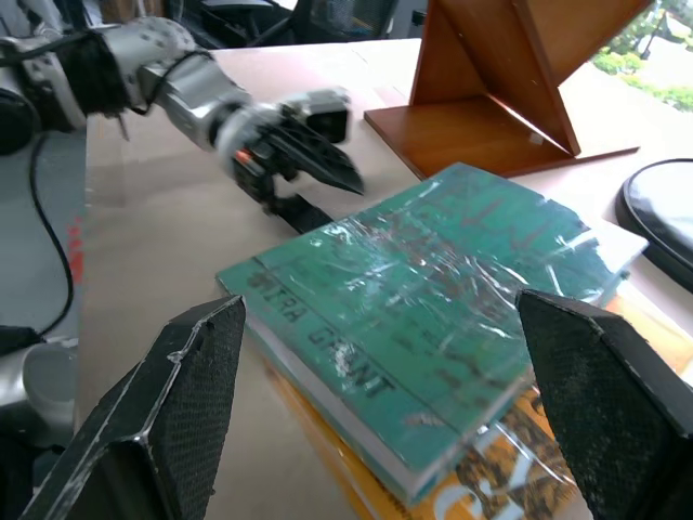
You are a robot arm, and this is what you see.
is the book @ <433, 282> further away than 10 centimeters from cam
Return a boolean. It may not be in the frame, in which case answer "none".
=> true
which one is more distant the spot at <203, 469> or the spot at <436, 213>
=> the spot at <436, 213>
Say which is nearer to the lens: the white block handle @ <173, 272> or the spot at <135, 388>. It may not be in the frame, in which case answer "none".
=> none
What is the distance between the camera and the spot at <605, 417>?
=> about 6.9 centimeters
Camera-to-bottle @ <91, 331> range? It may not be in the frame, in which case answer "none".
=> none
